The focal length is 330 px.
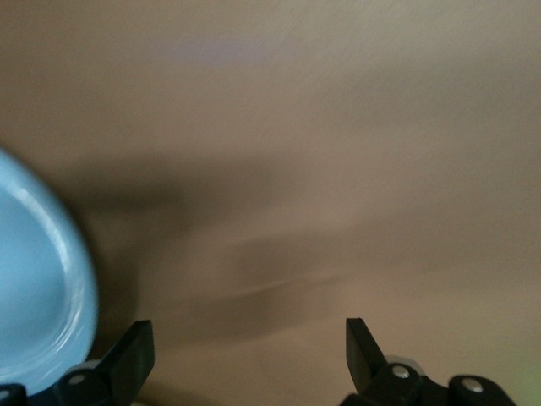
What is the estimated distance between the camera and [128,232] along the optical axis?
189 millimetres

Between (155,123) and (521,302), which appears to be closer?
(155,123)

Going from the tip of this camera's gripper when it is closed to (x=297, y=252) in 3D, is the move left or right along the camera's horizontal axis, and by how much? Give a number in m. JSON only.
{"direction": "right", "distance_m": 0.025}

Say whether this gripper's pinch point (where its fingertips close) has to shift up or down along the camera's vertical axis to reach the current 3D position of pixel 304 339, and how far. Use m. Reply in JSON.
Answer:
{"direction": "down", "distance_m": 0.030}

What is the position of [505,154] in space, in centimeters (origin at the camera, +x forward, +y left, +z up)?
(18.1, -13.0, 2.8)

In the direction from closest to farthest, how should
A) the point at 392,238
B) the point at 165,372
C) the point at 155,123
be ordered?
1. the point at 155,123
2. the point at 392,238
3. the point at 165,372

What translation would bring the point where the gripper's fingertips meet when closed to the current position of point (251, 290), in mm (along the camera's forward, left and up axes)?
(40, 2, 6)

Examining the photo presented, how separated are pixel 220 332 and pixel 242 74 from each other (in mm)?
158

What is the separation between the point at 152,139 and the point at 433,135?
0.150m

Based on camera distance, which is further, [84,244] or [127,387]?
[84,244]

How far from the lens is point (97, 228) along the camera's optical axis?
0.614ft

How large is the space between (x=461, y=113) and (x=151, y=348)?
0.194 m

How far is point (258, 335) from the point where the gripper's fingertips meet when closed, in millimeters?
57

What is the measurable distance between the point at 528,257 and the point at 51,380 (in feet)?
1.013

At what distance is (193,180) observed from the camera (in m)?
0.180

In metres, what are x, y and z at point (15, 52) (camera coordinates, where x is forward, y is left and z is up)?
(0.156, 0.124, 0.073)

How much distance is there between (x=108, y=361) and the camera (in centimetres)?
11.4

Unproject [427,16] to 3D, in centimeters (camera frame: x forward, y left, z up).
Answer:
(15.8, -7.5, 9.2)

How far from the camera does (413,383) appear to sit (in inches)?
3.86

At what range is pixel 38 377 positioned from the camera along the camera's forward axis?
0.204 m

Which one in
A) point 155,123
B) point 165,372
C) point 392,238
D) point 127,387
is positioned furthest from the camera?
point 165,372

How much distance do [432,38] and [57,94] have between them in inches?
7.46

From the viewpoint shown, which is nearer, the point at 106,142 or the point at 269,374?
the point at 106,142

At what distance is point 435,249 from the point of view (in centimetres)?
19.8

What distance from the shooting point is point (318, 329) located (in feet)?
0.703

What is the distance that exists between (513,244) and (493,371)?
0.102 meters

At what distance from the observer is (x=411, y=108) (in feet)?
0.563
